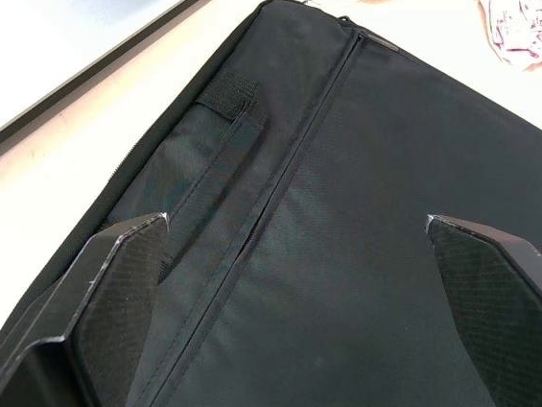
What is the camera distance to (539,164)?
322 millimetres

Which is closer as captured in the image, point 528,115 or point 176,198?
point 176,198

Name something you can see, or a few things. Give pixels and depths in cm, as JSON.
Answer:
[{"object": "black fabric", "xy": [341, 252], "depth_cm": 25.1}]

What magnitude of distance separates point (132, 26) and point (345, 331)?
27.2cm

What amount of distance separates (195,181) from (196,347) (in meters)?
0.101

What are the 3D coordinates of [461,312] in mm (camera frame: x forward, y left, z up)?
(90, -45, -26)

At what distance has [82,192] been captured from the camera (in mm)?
264

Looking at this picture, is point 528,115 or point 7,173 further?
point 528,115

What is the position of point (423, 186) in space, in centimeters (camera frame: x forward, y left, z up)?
(28.6, -11.5, 1.3)

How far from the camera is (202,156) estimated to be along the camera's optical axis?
10.04 inches

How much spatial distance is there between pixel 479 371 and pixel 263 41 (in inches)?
11.08

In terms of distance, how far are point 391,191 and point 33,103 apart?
26.0 centimetres

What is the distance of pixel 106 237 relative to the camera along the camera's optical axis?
0.076m

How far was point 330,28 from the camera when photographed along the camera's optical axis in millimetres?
326

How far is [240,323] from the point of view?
223 millimetres

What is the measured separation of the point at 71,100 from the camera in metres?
0.284

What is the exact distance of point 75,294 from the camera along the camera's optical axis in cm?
6.3
